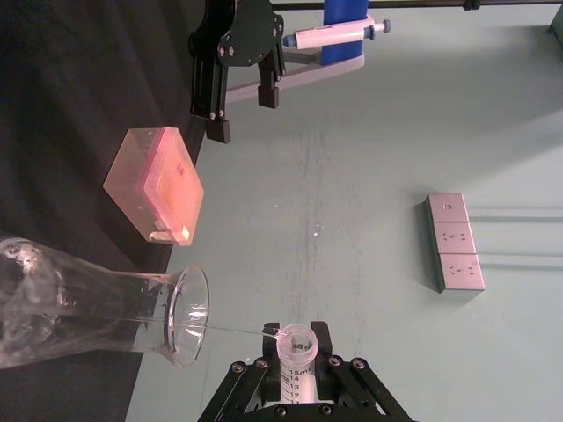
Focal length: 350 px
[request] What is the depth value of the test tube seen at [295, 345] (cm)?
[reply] 14.5 cm
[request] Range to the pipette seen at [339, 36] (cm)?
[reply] 51.3 cm
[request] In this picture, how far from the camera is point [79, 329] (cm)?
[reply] 15.9 cm
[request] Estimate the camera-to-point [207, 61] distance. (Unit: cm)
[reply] 23.5 cm
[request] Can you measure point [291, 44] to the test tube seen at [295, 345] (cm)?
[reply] 48.4 cm
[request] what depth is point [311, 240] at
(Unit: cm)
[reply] 88.0 cm
